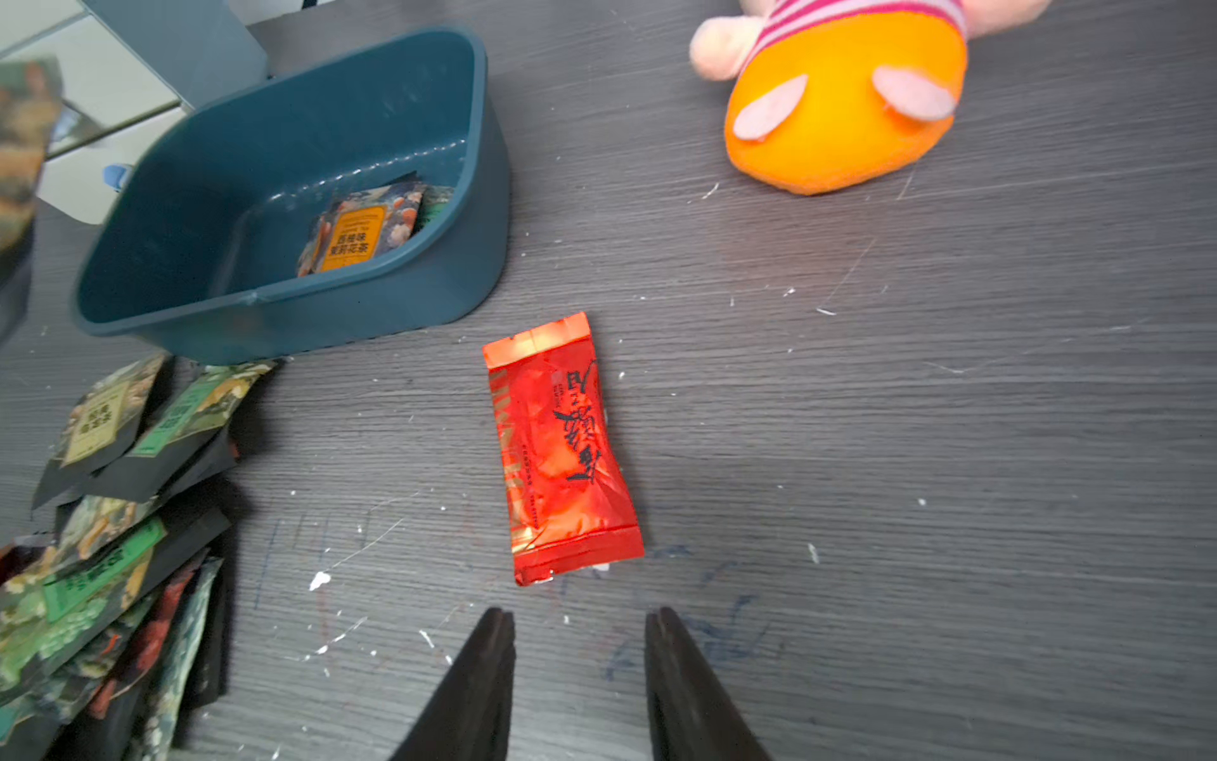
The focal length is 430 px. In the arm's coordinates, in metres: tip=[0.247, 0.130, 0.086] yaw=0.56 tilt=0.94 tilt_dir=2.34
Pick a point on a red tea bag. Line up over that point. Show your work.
Red tea bag: pixel (560, 448)
Going straight down, the gripper lands at: (647, 617)
Gap right in the image ≈ -0.032 m
Gap up in the image ≈ 0.059 m
Image right, in the arm's axes = (cos(yaw), sin(yaw)) = (cos(0.56), sin(0.56)) = (0.847, 0.531)
Image up, in the arm's axes = (-sin(yaw), cos(yaw)) = (-0.531, 0.847)
Move = gap right * image right + gap up * image up = -0.032 * (0.847, 0.531) + 0.059 * (-0.531, 0.847) = (-0.058, 0.033) m
New position = tip + move = (0.247, 0.130) + (-0.058, 0.033) = (0.189, 0.163) m
Distance to move = sqrt((-0.058)^2 + 0.033^2) = 0.067 m
Lined up before moving (within 0.02 m)? 0.067 >= 0.02, so no
